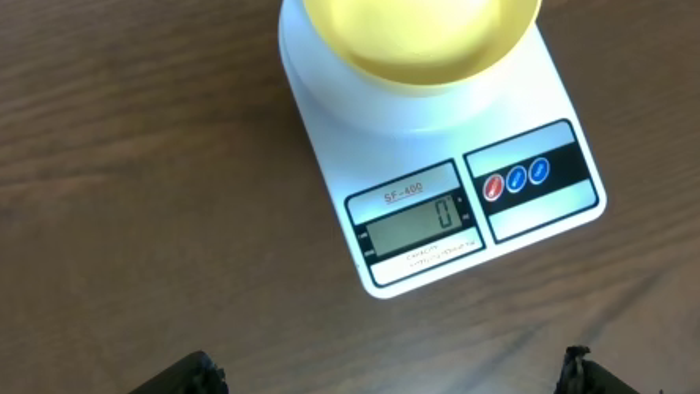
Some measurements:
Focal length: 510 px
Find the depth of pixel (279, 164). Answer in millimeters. 321 millimeters
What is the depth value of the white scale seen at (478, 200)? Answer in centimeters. 29.0 centimeters
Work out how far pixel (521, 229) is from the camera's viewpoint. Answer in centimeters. 28.7 centimeters
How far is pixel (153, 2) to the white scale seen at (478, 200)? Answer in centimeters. 24.7 centimeters
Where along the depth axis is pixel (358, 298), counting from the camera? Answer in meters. 0.302 meters
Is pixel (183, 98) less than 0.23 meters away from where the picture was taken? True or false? False
